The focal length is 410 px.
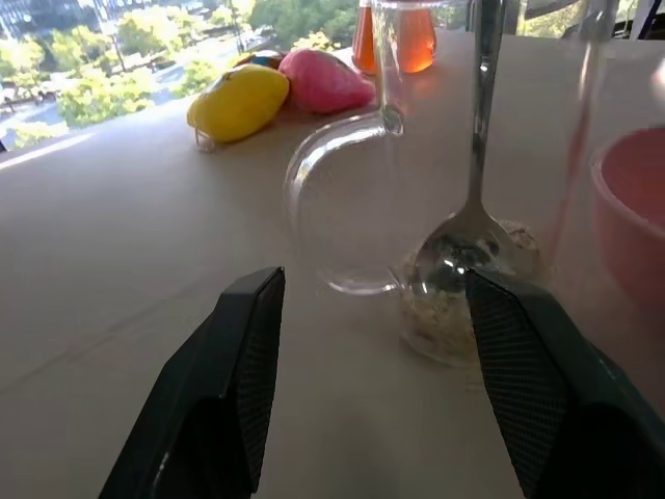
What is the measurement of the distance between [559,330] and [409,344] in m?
0.083

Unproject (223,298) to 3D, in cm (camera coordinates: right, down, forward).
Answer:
(-2.1, 0.9, 7.8)

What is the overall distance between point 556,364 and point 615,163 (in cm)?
12.5

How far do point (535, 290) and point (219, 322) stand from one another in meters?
0.058

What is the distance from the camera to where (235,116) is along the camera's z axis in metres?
0.357

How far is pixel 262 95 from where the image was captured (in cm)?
36.0

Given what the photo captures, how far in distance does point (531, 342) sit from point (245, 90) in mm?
344

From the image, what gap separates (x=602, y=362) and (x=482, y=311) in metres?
0.031

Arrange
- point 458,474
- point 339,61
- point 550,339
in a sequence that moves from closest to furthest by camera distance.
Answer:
point 550,339, point 458,474, point 339,61

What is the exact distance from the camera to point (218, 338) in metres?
0.067

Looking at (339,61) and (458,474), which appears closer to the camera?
(458,474)

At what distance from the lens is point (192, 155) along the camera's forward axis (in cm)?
34.2

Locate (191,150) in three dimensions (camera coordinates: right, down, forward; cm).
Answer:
(-12.2, -8.6, 35.3)

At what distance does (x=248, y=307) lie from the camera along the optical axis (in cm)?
7.5

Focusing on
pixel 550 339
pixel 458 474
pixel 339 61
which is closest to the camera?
pixel 550 339

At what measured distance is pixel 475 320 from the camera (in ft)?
0.336

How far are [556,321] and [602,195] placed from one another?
0.090m

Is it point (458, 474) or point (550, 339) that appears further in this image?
point (458, 474)

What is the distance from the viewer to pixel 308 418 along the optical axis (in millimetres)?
119

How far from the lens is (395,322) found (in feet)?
0.485

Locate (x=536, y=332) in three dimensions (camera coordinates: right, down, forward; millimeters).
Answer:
(33, 13, 68)

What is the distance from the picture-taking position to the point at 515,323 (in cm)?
7.5
